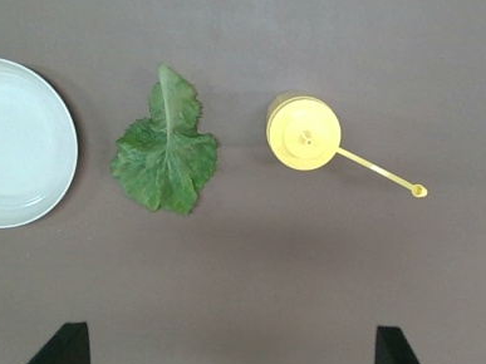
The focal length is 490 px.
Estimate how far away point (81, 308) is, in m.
0.612
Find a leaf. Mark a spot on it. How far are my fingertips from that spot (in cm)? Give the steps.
Where the fingertips would meet: at (237, 338), depth ≈ 16.4 cm
Leaf: at (163, 162), depth ≈ 56.3 cm
Ahead = object depth - fingertip depth = 56.3 - 16.4 = 39.9 cm
Right of the fingertips ≈ -11.1 cm
Down from the fingertips ≈ -5.9 cm
Straight-line distance = sqrt(ahead^2 + right^2 + down^2) = sqrt(39.9^2 + (-11.1)^2 + (-5.9)^2) = 41.8 cm
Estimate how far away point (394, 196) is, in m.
0.591
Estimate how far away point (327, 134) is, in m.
0.410
